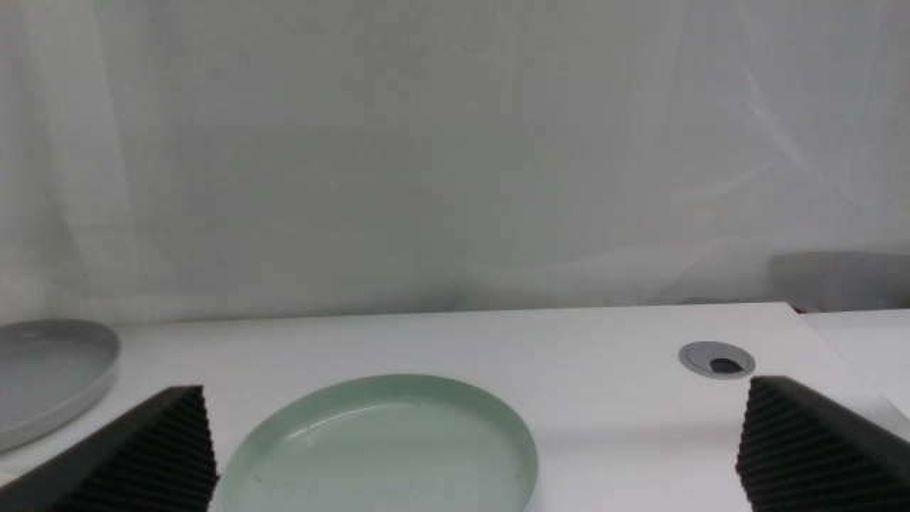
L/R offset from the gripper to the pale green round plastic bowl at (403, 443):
left by 4.2 cm
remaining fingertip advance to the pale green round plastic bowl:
25.7 cm
